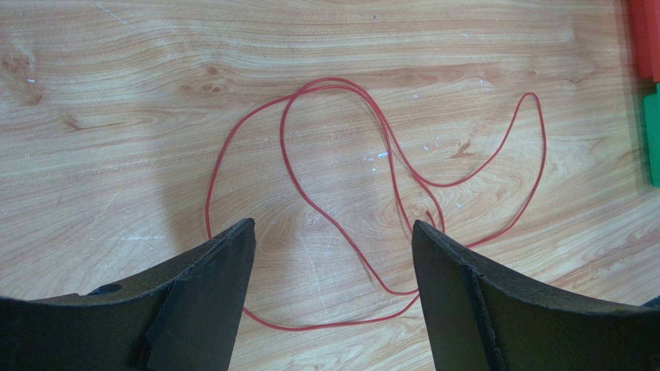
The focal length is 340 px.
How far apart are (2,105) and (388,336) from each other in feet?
0.86

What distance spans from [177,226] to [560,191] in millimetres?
329

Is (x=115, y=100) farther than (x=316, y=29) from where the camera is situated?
No

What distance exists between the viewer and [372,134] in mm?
240

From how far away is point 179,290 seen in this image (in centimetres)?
7.7

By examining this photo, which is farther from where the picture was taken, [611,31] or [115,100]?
[611,31]

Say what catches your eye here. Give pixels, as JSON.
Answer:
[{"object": "red cable", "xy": [390, 154]}]

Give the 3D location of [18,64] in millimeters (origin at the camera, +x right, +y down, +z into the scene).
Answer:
(-158, -62, 166)

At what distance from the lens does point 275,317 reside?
0.695 feet

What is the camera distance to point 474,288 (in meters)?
0.08

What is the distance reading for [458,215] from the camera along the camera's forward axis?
0.27 meters

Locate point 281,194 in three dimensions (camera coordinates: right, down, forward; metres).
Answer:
(-0.034, 0.004, 0.215)

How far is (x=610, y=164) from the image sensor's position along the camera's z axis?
1.129ft

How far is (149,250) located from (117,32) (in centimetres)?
12.2

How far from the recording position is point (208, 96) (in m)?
0.20

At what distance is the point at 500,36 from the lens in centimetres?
28.9

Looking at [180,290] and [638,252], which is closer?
[180,290]

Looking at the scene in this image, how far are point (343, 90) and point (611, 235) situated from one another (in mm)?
323
